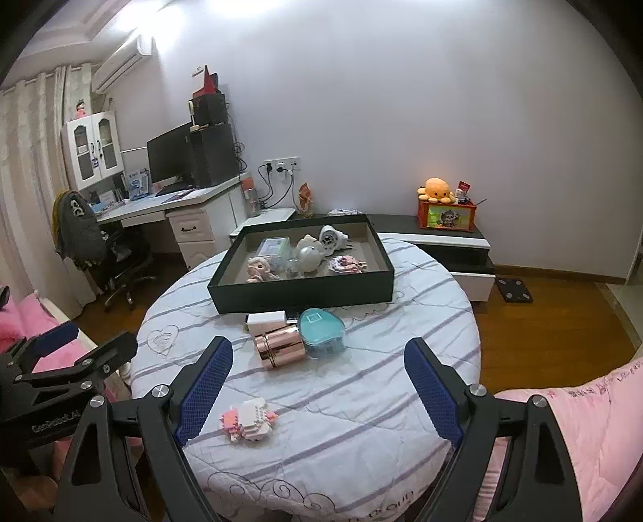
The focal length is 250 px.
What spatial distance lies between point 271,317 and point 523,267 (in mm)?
1956

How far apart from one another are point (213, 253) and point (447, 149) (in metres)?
1.509

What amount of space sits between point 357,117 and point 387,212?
2.074 ft

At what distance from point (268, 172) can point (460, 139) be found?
1.247 metres

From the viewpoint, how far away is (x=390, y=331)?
31.3 centimetres

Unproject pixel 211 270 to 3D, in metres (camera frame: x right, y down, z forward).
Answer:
(-0.226, -0.010, 0.498)

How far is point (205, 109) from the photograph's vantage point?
1092mm

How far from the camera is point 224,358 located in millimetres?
105

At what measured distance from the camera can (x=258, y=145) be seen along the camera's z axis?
1.440 m

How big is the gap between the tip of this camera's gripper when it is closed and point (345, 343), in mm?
186

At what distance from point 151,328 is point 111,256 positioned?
1681mm

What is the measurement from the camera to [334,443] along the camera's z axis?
0.197 meters

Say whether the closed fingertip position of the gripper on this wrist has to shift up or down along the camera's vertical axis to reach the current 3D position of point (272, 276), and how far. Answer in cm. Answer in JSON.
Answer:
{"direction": "up", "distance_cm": 3.4}

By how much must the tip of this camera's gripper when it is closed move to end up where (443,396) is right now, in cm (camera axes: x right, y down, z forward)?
(4.3, 0.6, -5.8)

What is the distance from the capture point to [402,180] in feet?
4.492

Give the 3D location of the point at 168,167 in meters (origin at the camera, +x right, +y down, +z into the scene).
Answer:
(-1.093, -0.796, 1.471)

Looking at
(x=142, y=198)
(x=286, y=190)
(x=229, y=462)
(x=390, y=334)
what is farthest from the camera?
(x=142, y=198)

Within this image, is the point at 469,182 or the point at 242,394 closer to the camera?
the point at 242,394

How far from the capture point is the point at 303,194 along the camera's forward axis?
1.452m

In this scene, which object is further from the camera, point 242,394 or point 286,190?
point 286,190

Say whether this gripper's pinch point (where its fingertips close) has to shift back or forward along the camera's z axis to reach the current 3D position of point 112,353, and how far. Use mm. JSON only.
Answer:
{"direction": "back", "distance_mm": 25}

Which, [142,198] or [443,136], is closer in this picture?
[443,136]

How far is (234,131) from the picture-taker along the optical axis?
1.403 m

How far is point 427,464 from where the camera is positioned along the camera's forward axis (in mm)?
169

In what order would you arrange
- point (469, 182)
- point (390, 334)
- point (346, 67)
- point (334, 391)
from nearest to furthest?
point (334, 391), point (390, 334), point (346, 67), point (469, 182)

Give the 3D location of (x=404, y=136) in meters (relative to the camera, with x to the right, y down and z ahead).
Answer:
(0.511, -0.809, 1.220)

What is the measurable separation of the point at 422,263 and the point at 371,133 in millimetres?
1160
